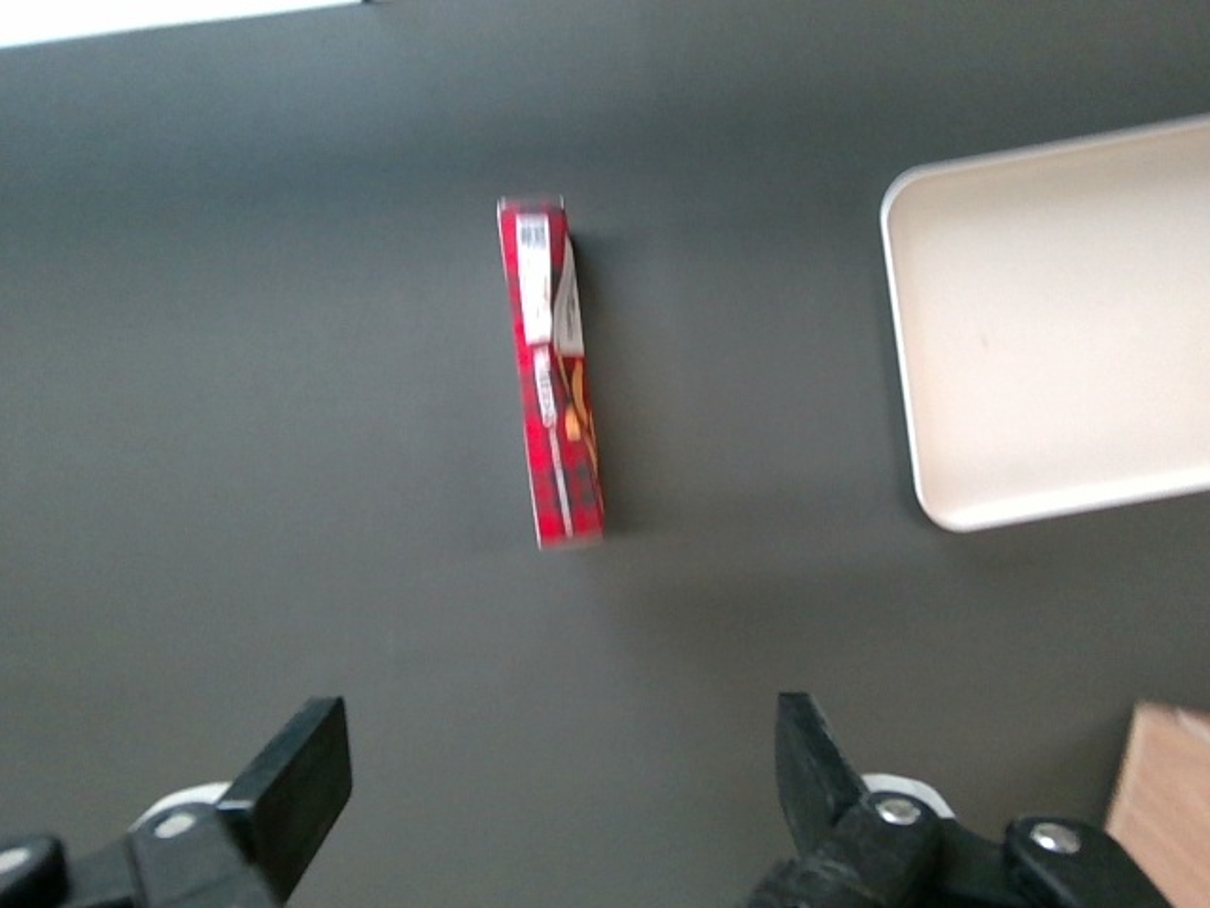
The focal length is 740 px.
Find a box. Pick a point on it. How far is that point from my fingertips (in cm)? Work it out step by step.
Where the fingertips would meet: at (555, 698), depth ≈ 16.3 cm
Box: at (551, 369), depth ≈ 44.6 cm
Ahead = object depth - fingertip depth = 44.6 - 16.3 = 28.3 cm
Right of the fingertips ≈ -2.4 cm
Down from the fingertips ≈ -10.9 cm
Total distance = √(ahead² + right² + down²) = √(28.3² + (-2.4)² + (-10.9)²) = 30.4 cm
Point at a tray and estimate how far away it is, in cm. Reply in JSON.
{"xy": [1059, 320], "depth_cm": 54.7}
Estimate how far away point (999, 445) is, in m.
0.556
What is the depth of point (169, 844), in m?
0.099
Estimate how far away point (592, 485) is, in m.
0.467
